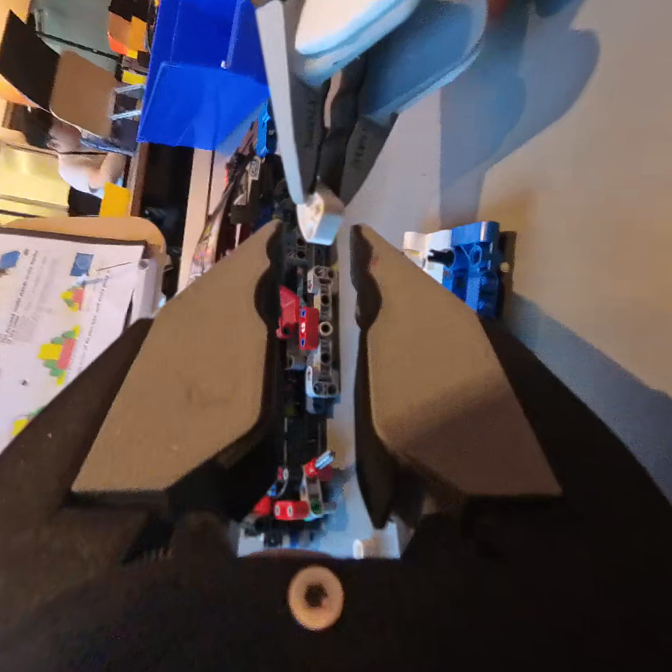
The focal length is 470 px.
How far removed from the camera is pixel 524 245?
15.3cm

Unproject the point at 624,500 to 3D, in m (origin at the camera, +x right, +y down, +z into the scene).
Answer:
(0.039, 0.021, 0.068)

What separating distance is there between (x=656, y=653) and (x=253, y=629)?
0.042 meters

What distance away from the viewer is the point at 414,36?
0.145 m

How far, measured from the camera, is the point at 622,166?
12.6cm

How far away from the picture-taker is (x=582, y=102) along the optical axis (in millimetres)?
136

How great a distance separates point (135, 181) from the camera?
1734mm

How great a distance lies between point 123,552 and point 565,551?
0.054 meters

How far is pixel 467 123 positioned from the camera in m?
0.180

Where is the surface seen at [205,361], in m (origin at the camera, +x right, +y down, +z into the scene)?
(-0.024, 0.003, 0.085)

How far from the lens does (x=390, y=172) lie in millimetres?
226

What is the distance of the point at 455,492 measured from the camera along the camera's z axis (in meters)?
0.068

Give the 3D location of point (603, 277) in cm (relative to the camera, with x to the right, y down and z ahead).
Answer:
(7.3, -1.8, 13.0)

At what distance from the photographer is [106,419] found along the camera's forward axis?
0.246 ft
